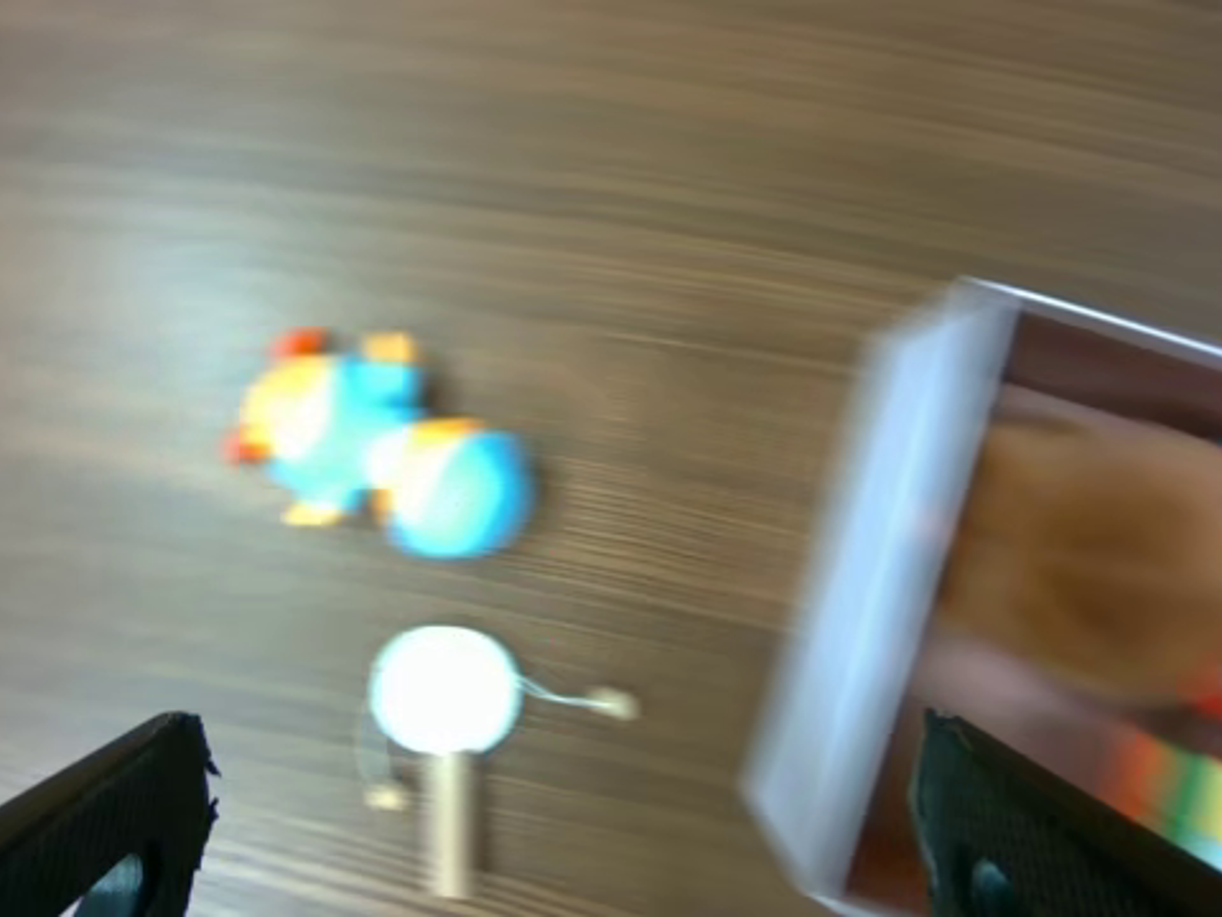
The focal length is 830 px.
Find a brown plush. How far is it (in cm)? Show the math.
Location: (1106, 574)
Edges: (1076, 687), (1155, 426)
Span in the image = √((1155 − 1076)² + (687 − 426)²) = 273 px
Physical span ≈ 8.8 cm
Distance from the camera = focal length × physical span ÷ span in the image = 830 × 8.8 ÷ 273 = 26.8 cm
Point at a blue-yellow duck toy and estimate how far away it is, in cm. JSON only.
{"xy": [342, 434], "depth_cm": 30.0}
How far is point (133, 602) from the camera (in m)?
0.342
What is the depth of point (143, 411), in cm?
34.7
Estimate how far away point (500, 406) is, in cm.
34.2
